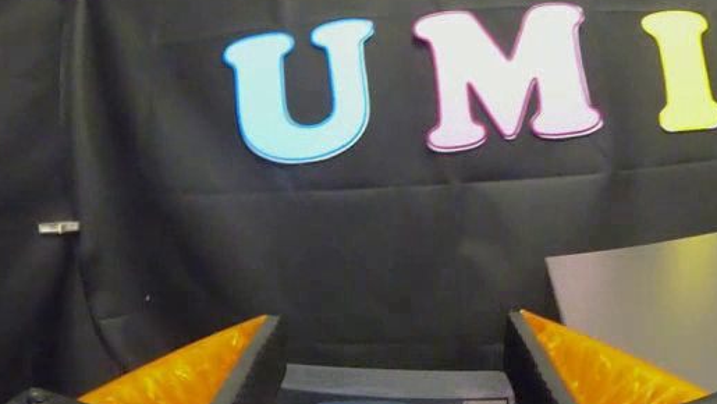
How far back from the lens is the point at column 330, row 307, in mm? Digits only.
935
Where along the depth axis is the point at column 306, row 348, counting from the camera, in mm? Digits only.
957
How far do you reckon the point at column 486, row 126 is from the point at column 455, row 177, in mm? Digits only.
128
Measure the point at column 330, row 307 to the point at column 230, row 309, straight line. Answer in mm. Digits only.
237
